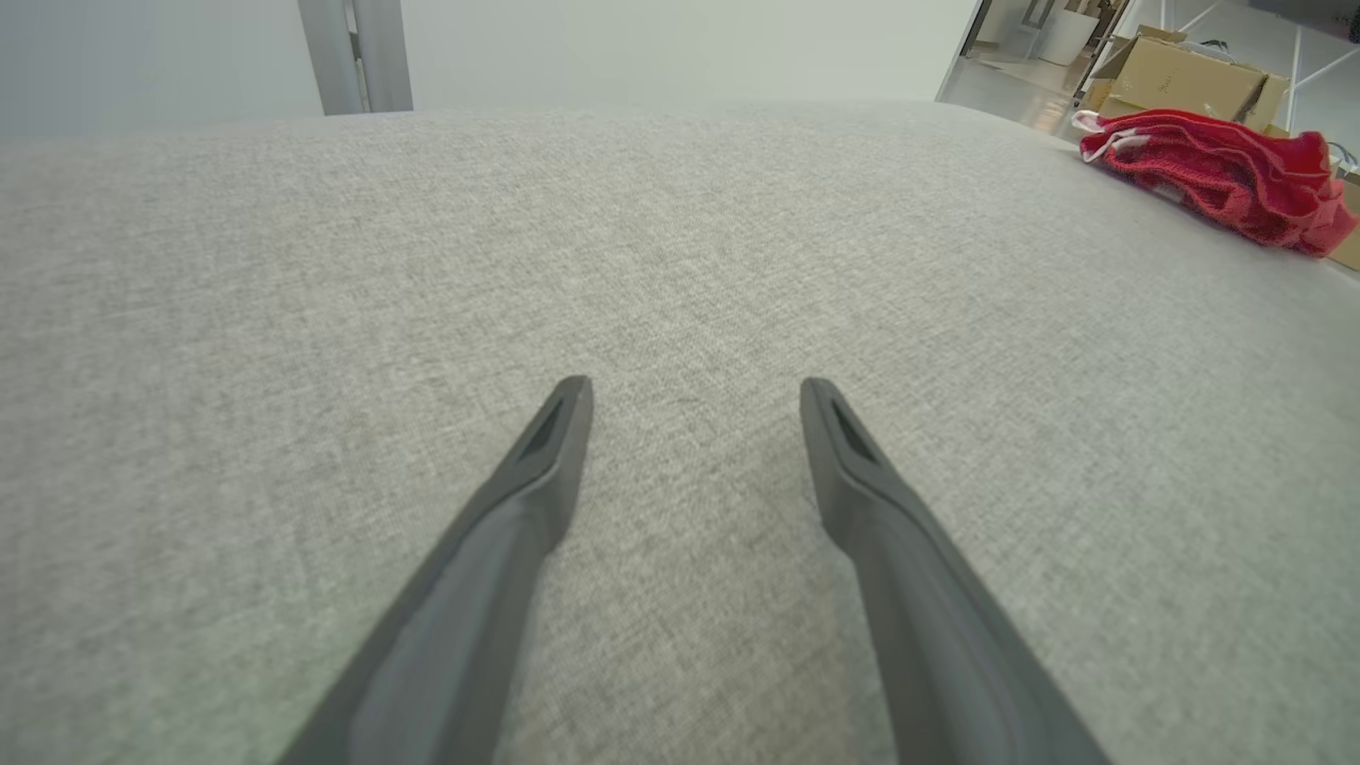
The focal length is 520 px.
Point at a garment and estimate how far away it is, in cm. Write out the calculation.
Location: (1222, 176)
Opposite edges: (1206, 216), (1228, 121)
Apparent size = sqrt((1228 - 1206)^2 + (216 - 121)^2) = 98 px
Real size ≈ 5.8 cm
Depth = focal length * real size / apparent size = 520 * 5.8 / 98 = 30.8 cm
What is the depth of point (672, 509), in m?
0.089
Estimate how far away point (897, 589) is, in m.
0.066
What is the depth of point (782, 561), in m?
0.086
